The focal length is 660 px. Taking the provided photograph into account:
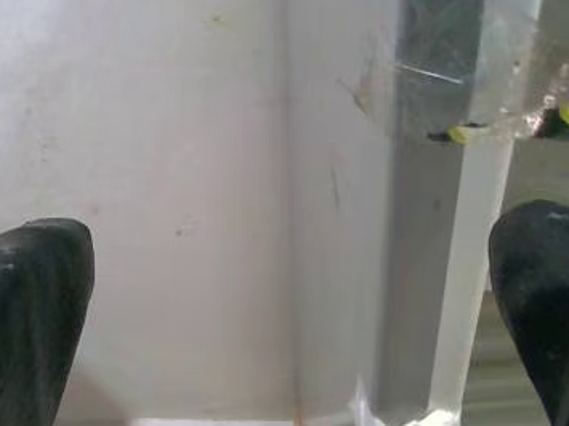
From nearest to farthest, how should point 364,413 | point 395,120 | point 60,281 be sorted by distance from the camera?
point 60,281, point 395,120, point 364,413

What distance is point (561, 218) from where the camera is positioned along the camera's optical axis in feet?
0.298

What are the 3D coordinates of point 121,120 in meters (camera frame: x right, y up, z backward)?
(-0.168, 0.095, -0.666)

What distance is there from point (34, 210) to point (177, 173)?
0.175 meters

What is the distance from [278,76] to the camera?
0.634 meters

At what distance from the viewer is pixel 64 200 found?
72.4cm

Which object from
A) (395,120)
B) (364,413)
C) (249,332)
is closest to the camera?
(395,120)

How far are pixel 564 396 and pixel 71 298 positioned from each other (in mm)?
66

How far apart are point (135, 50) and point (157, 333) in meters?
0.376

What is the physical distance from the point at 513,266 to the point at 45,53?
618 mm

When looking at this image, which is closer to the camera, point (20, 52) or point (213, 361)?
point (20, 52)

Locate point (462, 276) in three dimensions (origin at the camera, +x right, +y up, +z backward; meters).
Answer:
(0.049, -0.018, -0.183)

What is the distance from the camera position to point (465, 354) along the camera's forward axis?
8.13 inches

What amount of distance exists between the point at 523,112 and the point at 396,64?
0.036 metres

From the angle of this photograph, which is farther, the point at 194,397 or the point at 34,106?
the point at 194,397

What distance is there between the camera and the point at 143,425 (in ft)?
3.032

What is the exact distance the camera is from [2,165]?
2.296 feet

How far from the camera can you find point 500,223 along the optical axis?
102mm

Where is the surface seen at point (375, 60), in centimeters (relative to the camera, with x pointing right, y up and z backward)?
(2.2, 3.7, -16.1)

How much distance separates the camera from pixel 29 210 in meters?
0.731

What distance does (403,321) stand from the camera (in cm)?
19.1

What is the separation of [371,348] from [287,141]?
1.601 feet
